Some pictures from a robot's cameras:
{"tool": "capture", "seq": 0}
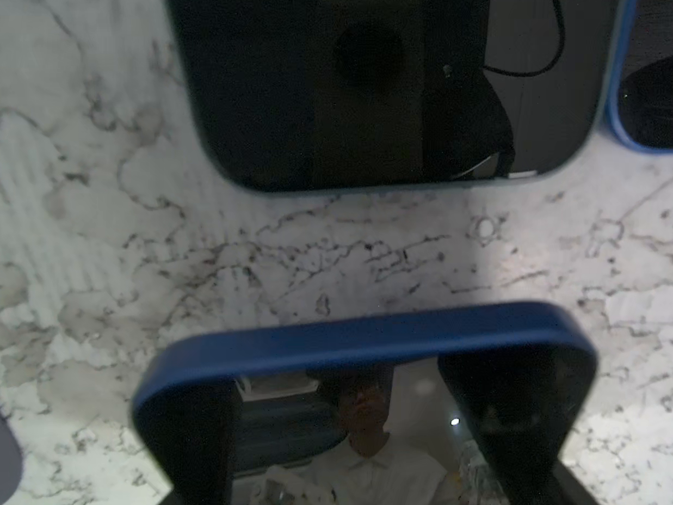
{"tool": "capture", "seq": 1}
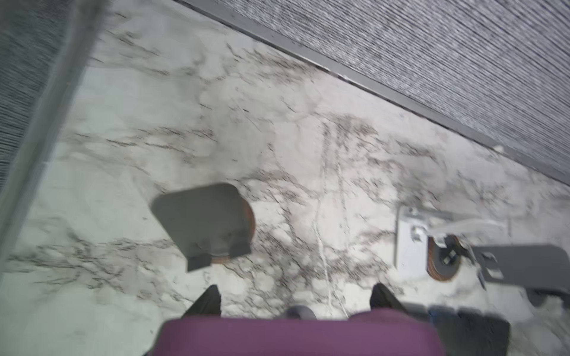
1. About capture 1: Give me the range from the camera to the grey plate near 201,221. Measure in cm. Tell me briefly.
17.1 centimeters, roughly.
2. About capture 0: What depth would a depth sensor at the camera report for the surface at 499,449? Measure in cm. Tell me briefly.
Estimated at 7.0 centimeters.
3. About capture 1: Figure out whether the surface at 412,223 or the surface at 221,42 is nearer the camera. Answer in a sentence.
I'd say the surface at 221,42.
